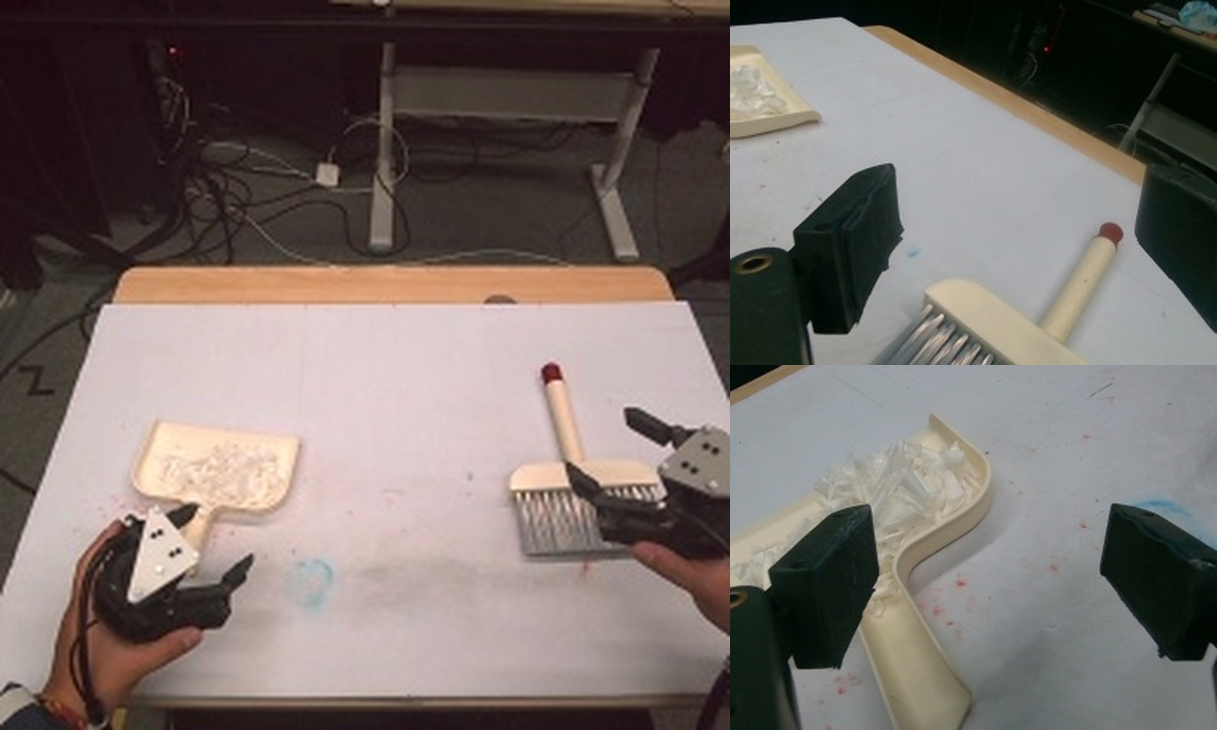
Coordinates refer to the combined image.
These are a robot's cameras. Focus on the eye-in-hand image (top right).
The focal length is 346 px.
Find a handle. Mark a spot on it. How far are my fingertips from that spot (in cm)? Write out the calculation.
Where the fingertips would meet: at (1018, 194), depth: about 11.2 cm
Handle: at (1079, 283), depth: about 25.9 cm
Ahead = object depth - fingertip depth = 25.9 - 11.2 = 14.7 cm
Right of the fingertips: about 5.8 cm
Down from the fingertips: about 7.6 cm
Straight-line distance = sqrt(ahead^2 + right^2 + down^2) = sqrt(14.7^2 + 5.8^2 + 7.6^2) = 17.5 cm
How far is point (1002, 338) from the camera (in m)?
0.208
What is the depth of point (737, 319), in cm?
5.0
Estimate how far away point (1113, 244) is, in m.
0.298
